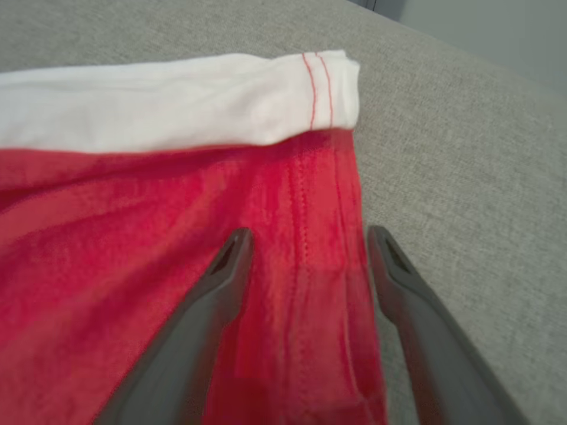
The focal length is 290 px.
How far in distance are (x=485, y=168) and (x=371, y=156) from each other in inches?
2.12

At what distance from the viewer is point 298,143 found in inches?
4.97

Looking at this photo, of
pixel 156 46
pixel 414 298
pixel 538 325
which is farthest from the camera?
pixel 156 46

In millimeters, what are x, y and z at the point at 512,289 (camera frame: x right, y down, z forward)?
(90, 30, 109)

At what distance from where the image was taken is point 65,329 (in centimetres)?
9.9

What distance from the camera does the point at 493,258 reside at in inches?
4.43

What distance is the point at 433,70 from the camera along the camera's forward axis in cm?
15.0

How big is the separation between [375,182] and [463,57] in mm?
102

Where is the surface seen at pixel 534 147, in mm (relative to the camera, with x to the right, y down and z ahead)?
(124, -32, 135)

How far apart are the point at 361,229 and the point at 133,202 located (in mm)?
92

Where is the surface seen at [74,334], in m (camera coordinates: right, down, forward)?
(-0.071, 0.042, 0.100)

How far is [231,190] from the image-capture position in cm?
12.1

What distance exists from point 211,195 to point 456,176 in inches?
4.19

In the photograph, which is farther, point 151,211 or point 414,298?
point 151,211

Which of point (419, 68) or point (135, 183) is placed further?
point (419, 68)

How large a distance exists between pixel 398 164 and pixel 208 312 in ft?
0.321

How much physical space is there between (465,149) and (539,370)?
9.4 centimetres

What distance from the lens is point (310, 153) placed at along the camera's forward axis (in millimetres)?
125

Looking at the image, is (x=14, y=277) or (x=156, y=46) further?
(x=156, y=46)

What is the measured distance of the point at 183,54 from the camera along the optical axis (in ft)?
0.456

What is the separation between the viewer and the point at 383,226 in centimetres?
10.8

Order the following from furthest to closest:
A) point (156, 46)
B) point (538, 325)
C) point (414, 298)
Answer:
point (156, 46)
point (538, 325)
point (414, 298)

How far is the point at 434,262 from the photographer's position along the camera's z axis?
11.1 centimetres
